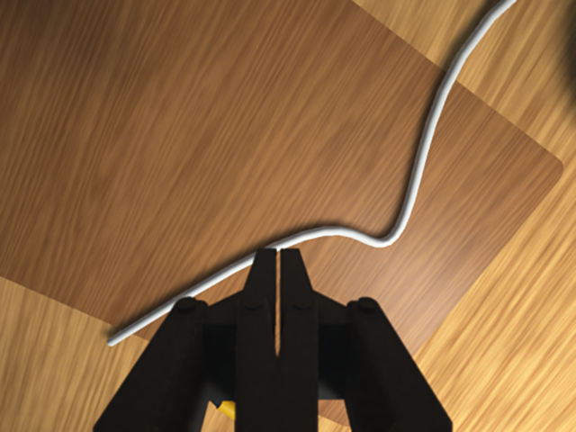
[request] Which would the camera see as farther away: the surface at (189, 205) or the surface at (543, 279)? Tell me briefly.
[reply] The surface at (543, 279) is the more distant one.
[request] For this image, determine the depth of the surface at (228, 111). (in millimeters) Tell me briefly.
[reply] Its depth is about 188 millimeters.
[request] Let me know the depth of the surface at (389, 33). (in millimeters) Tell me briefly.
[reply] The camera is 180 millimeters from the surface at (389, 33).
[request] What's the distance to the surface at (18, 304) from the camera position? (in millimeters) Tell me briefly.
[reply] About 218 millimeters from the camera.
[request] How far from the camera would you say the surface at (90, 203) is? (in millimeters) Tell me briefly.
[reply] 199 millimeters or so.
